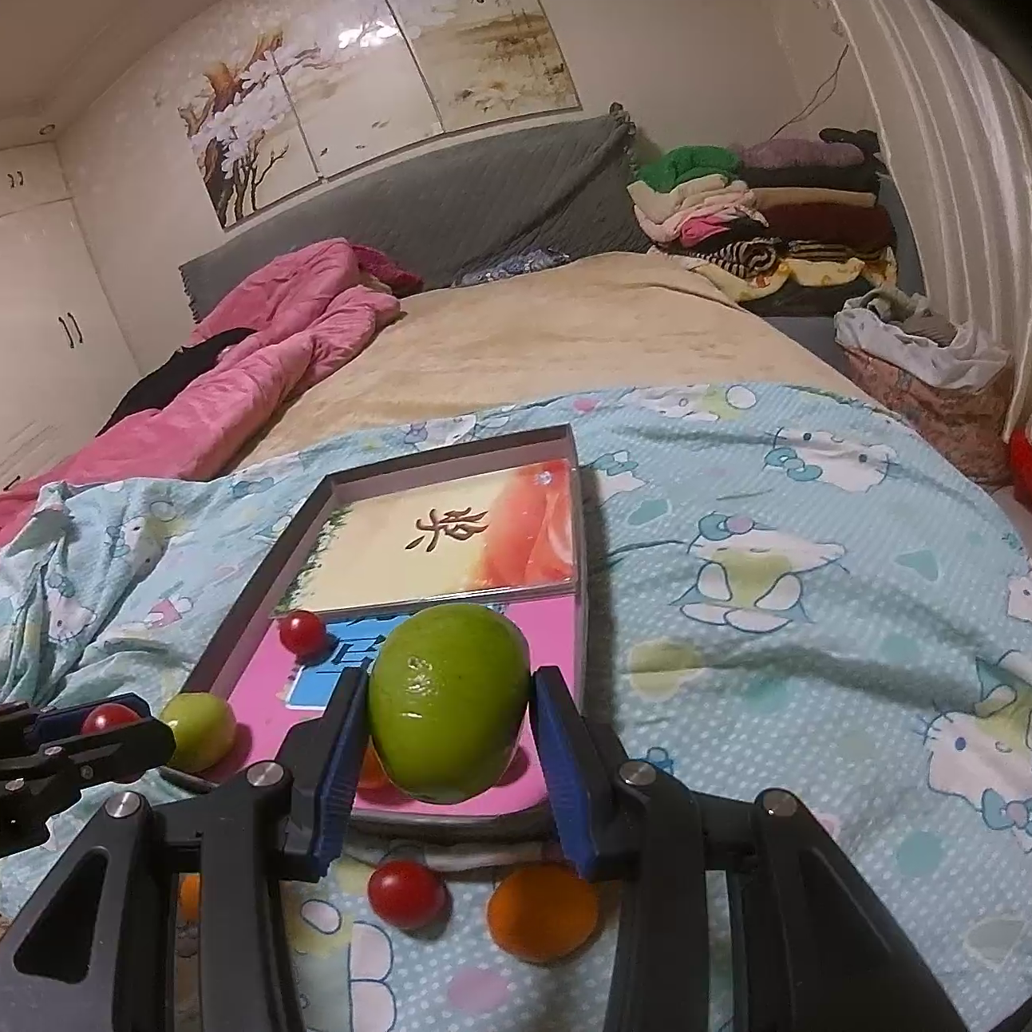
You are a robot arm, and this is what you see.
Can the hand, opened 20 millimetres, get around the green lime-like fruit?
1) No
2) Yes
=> 1)
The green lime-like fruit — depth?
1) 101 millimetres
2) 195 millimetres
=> 1)
